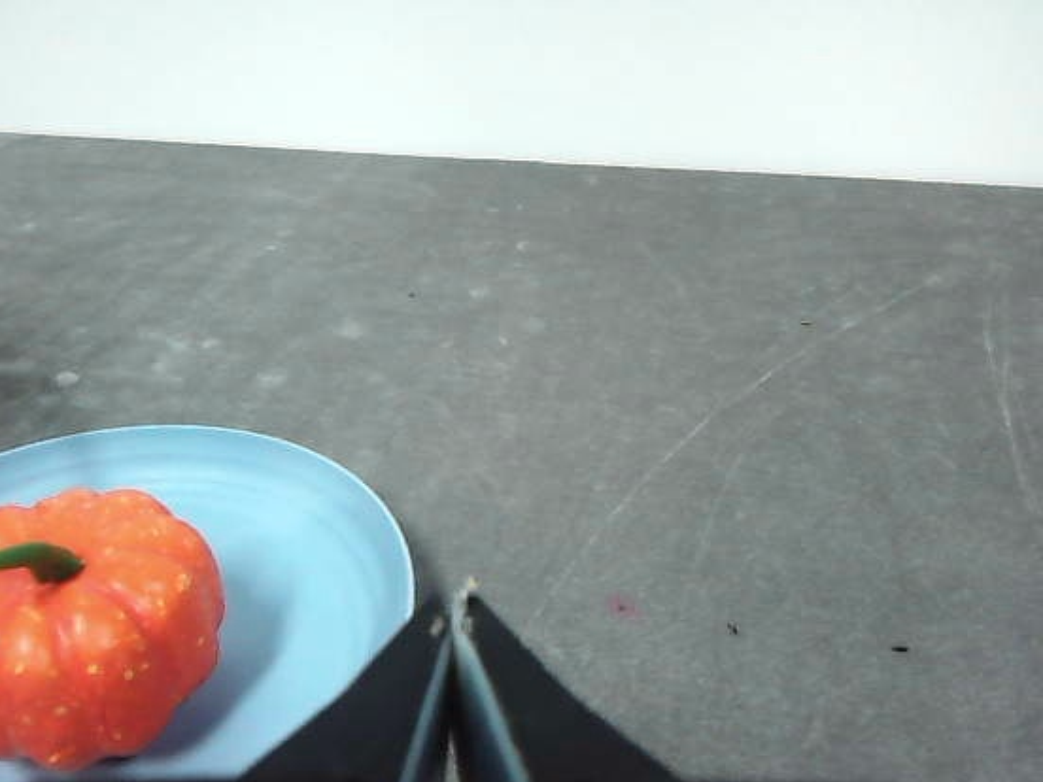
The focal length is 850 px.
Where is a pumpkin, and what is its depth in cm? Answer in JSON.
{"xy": [63, 624], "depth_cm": 21.7}
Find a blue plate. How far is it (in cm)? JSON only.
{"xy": [310, 548], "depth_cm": 31.2}
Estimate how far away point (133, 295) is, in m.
0.506
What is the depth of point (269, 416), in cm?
39.7
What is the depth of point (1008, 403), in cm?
40.1
